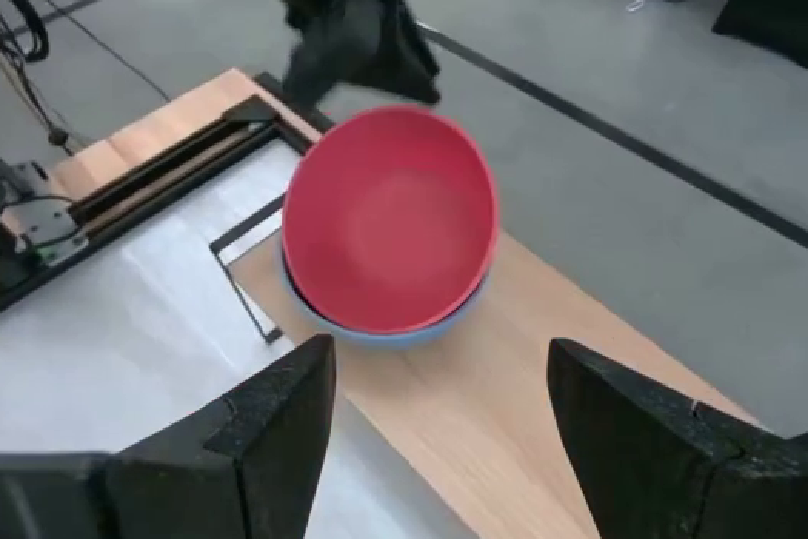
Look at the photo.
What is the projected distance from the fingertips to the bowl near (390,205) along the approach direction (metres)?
approximately 0.261m
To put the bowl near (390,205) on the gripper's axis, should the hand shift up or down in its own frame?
down
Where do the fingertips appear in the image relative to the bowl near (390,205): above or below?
below
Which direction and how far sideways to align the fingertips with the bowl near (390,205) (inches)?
left: 0.7in
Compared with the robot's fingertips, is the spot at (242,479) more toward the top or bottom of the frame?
bottom
